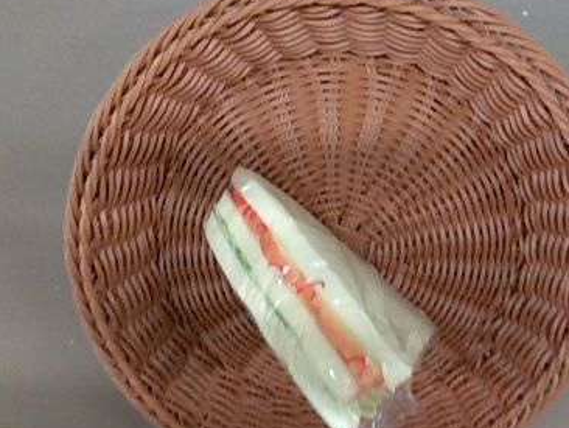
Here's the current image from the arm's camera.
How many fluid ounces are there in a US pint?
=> 16 fluid ounces
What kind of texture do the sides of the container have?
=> They have a woven, wicker-like texture with rows of curved strands.
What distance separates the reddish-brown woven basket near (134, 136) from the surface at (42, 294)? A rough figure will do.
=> roughly 140 millimetres
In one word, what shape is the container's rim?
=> Round
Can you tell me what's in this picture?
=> A sandwich in clear plastic wrap lies in a reddish-brown woven basket on a plain grey surface.
